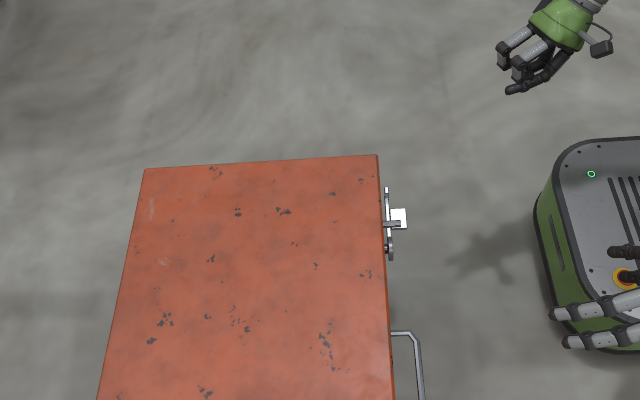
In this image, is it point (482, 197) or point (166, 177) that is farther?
point (482, 197)

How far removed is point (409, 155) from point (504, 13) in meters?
0.70

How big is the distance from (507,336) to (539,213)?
1.023 ft

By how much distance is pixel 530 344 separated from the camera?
49.41 inches

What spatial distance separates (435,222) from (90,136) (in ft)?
3.78

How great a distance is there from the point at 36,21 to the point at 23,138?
61.3cm

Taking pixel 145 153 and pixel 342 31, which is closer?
pixel 145 153

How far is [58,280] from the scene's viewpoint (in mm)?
1479

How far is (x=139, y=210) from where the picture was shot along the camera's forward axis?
906 mm

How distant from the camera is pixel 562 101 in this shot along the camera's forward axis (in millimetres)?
1620

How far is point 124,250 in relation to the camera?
150.7cm

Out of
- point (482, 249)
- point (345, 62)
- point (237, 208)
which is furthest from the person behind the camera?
point (345, 62)

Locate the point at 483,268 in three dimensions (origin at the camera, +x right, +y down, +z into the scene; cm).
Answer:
(42.4, 17.8, 136.6)

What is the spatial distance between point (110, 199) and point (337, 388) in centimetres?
113.7

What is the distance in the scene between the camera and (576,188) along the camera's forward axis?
3.861ft

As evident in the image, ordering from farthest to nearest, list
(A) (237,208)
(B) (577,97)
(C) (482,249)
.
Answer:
(B) (577,97)
(C) (482,249)
(A) (237,208)

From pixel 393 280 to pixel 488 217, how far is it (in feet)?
1.05

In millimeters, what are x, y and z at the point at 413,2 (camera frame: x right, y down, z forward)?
(342, -722, 1925)

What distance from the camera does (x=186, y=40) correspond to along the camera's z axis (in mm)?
1947

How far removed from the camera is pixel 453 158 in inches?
61.15

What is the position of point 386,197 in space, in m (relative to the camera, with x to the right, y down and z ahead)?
(0.123, -0.005, 0.974)

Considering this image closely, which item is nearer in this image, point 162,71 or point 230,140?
point 230,140

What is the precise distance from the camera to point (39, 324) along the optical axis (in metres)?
1.42
